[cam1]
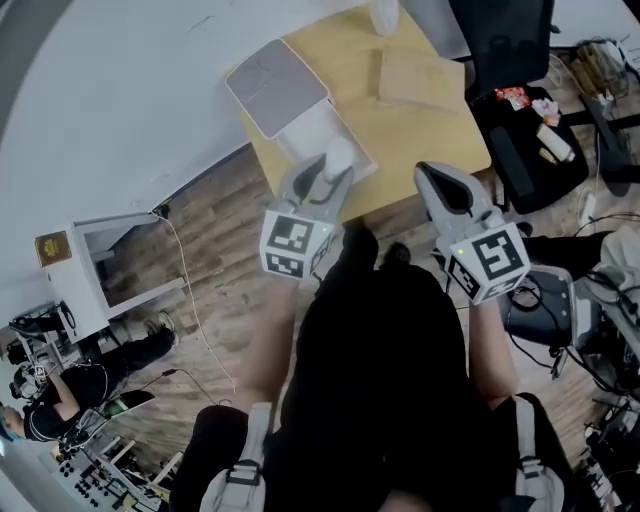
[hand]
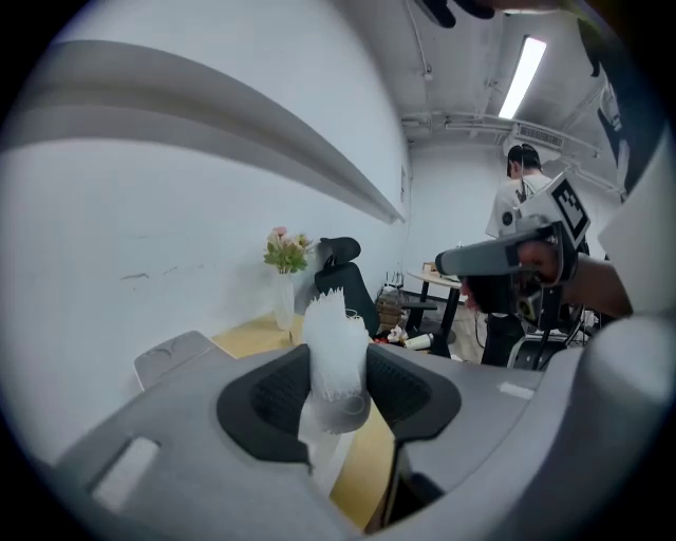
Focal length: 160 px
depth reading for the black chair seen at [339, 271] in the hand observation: 101.9cm
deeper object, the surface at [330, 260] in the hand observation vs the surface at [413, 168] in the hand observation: the surface at [413, 168] in the hand observation
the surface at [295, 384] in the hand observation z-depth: 7.6cm
